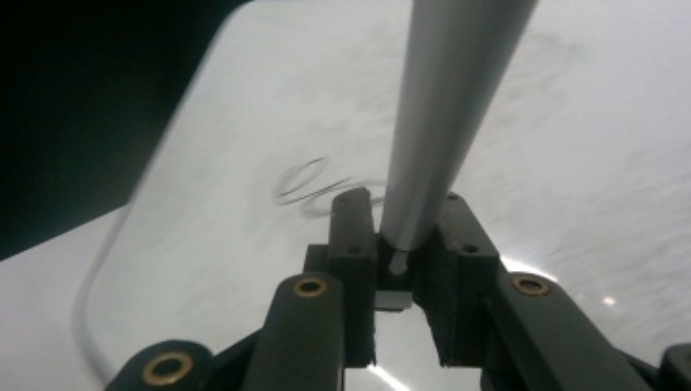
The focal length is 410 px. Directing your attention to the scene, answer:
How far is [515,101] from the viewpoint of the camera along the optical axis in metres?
0.183

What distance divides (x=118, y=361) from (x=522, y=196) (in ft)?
0.891

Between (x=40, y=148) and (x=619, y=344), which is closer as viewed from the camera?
(x=619, y=344)

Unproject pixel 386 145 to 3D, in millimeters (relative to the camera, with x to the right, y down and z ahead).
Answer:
(21, -26, 213)

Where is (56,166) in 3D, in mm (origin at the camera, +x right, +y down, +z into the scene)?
(-294, -30, 426)

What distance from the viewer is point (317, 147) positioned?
0.240 metres

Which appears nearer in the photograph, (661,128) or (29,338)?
(661,128)

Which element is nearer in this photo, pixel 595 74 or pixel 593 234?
pixel 593 234

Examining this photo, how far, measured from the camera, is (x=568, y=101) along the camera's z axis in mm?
170

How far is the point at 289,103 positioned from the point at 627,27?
0.604 ft

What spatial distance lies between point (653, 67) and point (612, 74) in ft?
0.046

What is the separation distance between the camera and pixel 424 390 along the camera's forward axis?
0.160 m

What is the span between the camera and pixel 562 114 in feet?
0.554

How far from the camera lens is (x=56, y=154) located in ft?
1.377

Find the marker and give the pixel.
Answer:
(448, 105)

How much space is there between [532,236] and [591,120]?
5.3cm

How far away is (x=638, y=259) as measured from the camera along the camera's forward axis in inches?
5.32

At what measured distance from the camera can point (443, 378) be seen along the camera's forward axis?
15.7 cm
